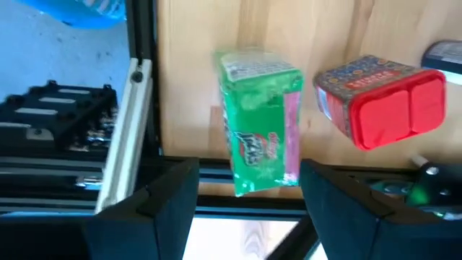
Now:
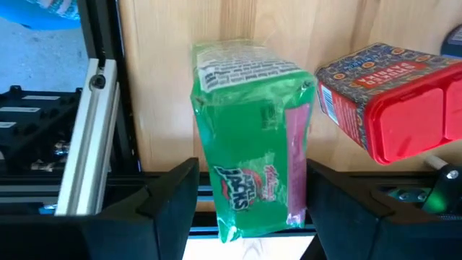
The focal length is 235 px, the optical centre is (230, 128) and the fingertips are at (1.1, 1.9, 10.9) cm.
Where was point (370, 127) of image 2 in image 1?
[353, 119]
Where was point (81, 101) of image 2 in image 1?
[123, 92]
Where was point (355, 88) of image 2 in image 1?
[344, 89]
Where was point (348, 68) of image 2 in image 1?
[341, 74]
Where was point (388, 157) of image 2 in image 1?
[367, 144]
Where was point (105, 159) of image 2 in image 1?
[140, 143]
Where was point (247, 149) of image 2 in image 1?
[257, 120]
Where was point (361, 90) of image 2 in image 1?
[348, 91]
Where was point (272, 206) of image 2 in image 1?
[274, 164]
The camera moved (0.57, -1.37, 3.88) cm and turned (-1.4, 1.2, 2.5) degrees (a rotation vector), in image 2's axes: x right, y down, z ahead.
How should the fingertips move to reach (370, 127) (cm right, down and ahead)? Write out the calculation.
Match in image 1: (353, 119)
Lens distortion: small
Corrected for the turn = (353, 119) rotated by (1.4, -1.2, -2.5) degrees = (346, 108)
Shift in x = 346 − 370 = -24 px
Pixels from centre = 346 − 230 = 116 px
Depth = (focal length × move right − pixels from centre × move ahead) / shift = (235 × 0.57 − 116 × 3.88) / (-24) = (133.95 − 450.08) / (-24) = -316.13 / (-24) = 13.2 cm
Right of the camera = (x − centre x) × depth / focal length = (370 − 230) × 13.2 / 235 = 7.9 cm
Down from the camera = (y − centre y) × depth / focal length = (127 − 128) × 13.2 / 235 = -0.1 cm
From the fingertips = (right, down, depth) − fingertips = (7.9, -0.1, 13.2) − (1.1, 1.9, 10.9) = (6.8, -2.0, 2.3) cm
Between the fingers? no
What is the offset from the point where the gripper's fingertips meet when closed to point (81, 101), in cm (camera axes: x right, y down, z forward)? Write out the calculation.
Match in image 1: (123, 92)
Lens distortion: small
Corrected for the turn = (123, 92) rotated by (1.4, -1.2, -2.5) degrees = (115, 91)
Shift in x = 115 − 81 = 34 px
Pixels from centre = 115 − 230 = -115 px
Depth = (focal length × move right − pixels from centre × move ahead) / shift = (235 × 0.57 − (-115) × 3.88) / 34 = (133.95 − (-446.2)) / 34 = 580.15 / 34 = 17.1 cm
Right of the camera = (x − centre x) × depth / focal length = (81 − 230) × 17.1 / 235 = -10.8 cm
Down from the camera = (y − centre y) × depth / focal length = (101 − 128) × 17.1 / 235 = -2.0 cm
From the fingertips = (right, down, depth) − fingertips = (-10.8, -2.0, 17.1) − (1.1, 1.9, 10.9) = (-11.9, -3.9, 6.2) cm
Between the fingers? no
